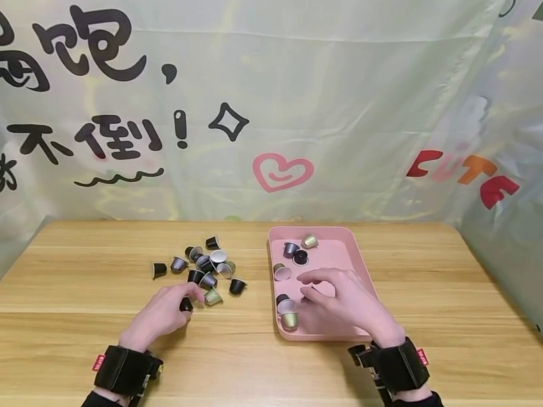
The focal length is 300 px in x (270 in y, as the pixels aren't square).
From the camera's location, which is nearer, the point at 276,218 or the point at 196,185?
the point at 196,185

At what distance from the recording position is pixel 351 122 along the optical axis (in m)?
0.54

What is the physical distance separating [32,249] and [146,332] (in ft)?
1.47

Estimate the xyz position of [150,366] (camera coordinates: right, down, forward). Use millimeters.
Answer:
(-161, 241, 390)

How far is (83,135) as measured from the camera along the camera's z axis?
534mm

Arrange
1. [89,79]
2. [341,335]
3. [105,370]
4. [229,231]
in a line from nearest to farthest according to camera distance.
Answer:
1. [105,370]
2. [89,79]
3. [341,335]
4. [229,231]

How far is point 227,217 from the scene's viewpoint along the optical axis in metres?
0.75

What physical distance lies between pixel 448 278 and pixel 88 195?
31.72 inches

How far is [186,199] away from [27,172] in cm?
32.8

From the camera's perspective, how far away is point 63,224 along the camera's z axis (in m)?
0.71

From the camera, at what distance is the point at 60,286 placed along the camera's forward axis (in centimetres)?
56.5

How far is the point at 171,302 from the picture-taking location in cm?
44.4

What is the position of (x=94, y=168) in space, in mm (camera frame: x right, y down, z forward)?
(-363, -79, 593)

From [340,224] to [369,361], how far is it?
0.42m

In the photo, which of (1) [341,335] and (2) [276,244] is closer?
(1) [341,335]

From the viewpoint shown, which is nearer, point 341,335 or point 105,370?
point 105,370

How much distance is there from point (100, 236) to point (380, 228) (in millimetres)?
681

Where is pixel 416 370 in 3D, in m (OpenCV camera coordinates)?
(0.170, 0.219, 0.372)

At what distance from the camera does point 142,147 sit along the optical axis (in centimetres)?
55.8

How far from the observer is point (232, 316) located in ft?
1.79

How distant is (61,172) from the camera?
60.4 centimetres

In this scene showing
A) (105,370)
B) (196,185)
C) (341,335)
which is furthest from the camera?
(196,185)

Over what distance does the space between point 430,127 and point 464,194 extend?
9.38 inches
